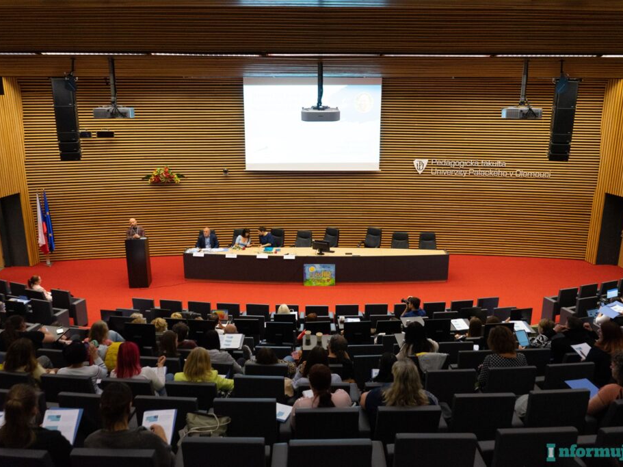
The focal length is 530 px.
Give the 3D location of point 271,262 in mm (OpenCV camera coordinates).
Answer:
(-849, 616, 11459)

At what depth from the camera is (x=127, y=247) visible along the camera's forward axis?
1097 cm

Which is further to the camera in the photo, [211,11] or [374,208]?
[374,208]

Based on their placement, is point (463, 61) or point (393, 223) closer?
point (463, 61)

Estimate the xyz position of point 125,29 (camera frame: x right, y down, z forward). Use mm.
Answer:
(-2166, -2374, 6248)

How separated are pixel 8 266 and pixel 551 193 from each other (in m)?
13.4

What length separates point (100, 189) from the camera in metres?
13.3

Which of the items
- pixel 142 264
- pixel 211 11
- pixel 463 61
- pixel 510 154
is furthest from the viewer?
pixel 510 154

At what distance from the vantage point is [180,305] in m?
8.77

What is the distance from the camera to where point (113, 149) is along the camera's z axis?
519 inches

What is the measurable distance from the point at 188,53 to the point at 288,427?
5334mm

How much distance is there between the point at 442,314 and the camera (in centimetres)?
792

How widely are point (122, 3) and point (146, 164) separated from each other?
810cm

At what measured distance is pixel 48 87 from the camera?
41.4 ft

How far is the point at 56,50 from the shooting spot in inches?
281

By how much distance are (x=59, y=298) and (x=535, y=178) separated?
10.9 metres

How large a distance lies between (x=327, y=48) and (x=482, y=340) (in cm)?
416

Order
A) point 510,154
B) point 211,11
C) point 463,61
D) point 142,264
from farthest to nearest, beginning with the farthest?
point 510,154
point 142,264
point 463,61
point 211,11

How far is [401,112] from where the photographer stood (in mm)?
13218

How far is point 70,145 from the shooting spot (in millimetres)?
9180

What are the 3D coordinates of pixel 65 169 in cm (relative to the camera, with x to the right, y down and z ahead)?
(-599, -155, 1308)

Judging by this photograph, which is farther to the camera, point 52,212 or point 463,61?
point 52,212

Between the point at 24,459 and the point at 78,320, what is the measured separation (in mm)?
6884
